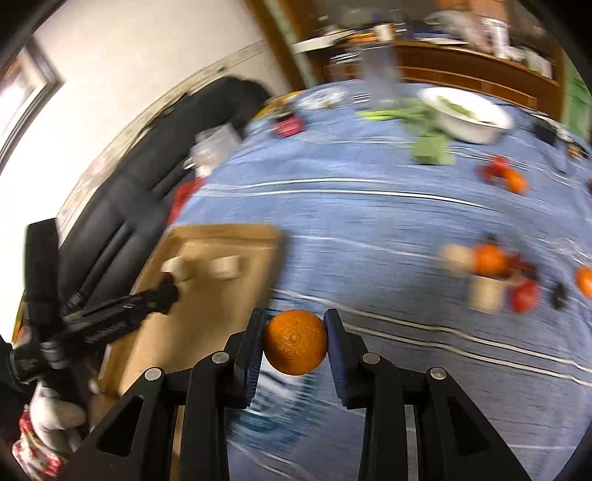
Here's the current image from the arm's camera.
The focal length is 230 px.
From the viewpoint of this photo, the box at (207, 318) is 9.7 in away.
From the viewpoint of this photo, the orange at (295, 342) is 3.8 in away.
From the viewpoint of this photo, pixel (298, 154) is 13.9 in away.
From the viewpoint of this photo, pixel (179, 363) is 8.8 in away.
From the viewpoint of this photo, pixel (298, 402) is 6.6 in away.
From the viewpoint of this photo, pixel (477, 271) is 6.0 in away.
